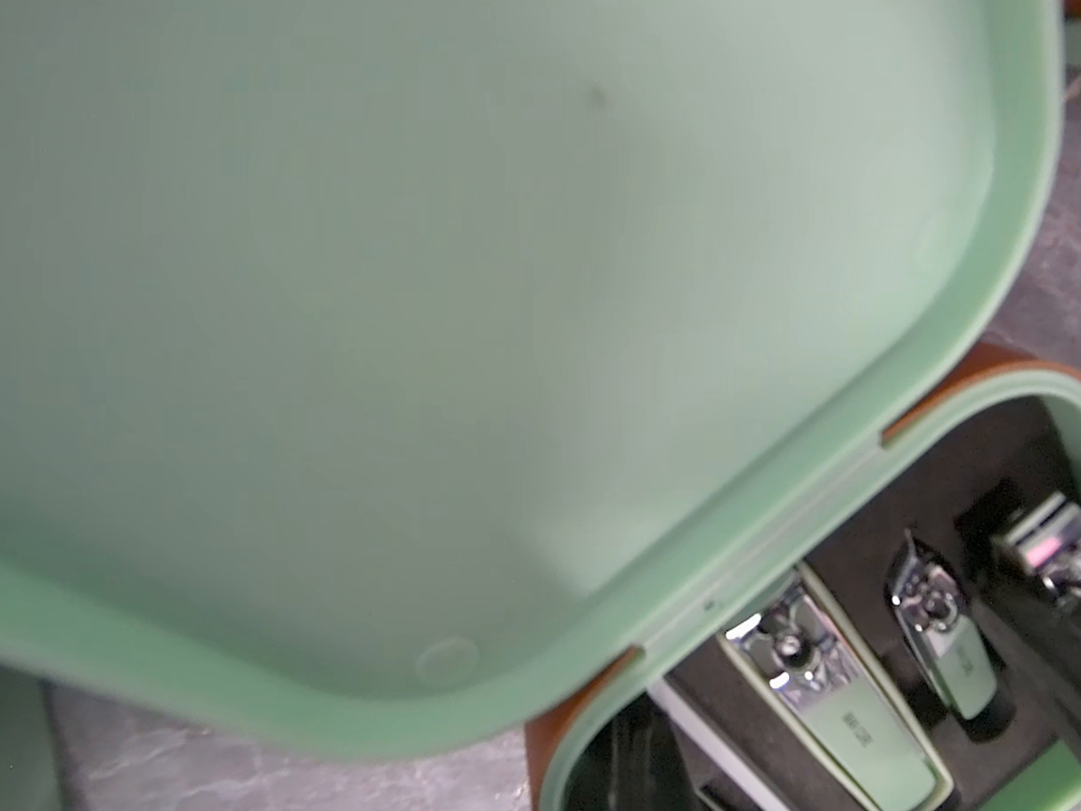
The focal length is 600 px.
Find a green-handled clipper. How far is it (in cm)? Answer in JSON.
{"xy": [800, 654], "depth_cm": 10.1}
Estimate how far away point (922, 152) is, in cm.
7.4
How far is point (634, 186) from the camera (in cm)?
6.7
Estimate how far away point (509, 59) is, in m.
0.061
